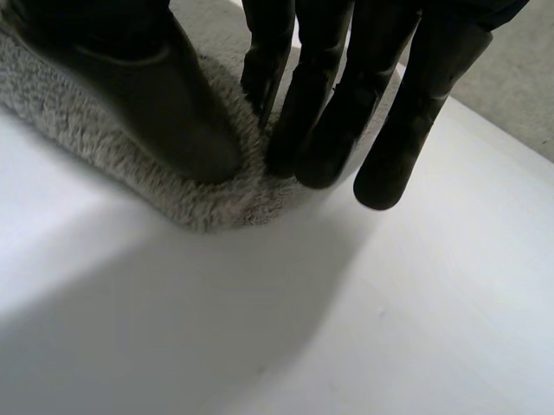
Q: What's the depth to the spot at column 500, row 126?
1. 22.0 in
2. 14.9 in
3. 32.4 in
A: 1
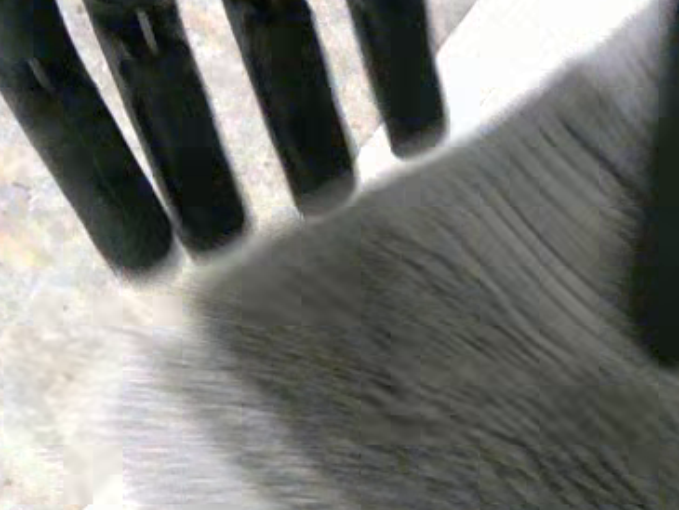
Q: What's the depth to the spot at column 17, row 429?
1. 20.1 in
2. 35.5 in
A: 1
